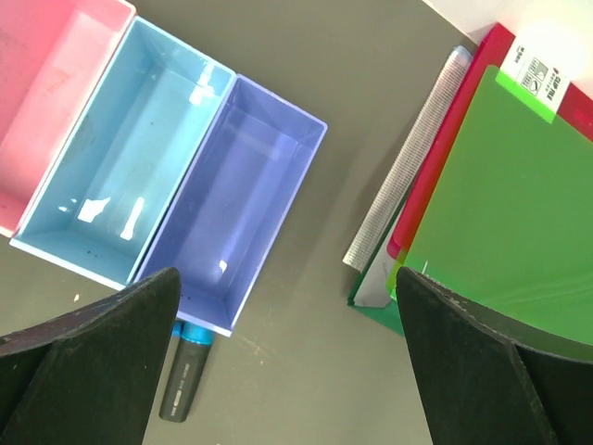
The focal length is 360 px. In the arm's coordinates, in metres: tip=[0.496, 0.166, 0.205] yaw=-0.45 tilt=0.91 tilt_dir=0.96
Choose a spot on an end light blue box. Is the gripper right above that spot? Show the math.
End light blue box: pixel (114, 180)
Going straight down, the gripper lands at: (254, 254)
Gap right in the image ≈ -0.113 m
Gap up in the image ≈ 0.060 m
Image right, in the arm's axes = (cos(yaw), sin(yaw)) = (cos(-0.45), sin(-0.45)) = (0.900, -0.435)
Image up, in the arm's axes = (-sin(yaw), cos(yaw)) = (0.435, 0.900)
Move = gap right · image right + gap up · image up = -0.113 · (0.900, -0.435) + 0.060 · (0.435, 0.900) = (-0.076, 0.103) m
Target = tip + move = (0.496, 0.166) + (-0.076, 0.103) = (0.420, 0.269) m
Length of the move = √((-0.076)² + 0.103²) = 0.128 m
Lined up (within 0.02 m)? 0.128 ≥ 0.02, so no
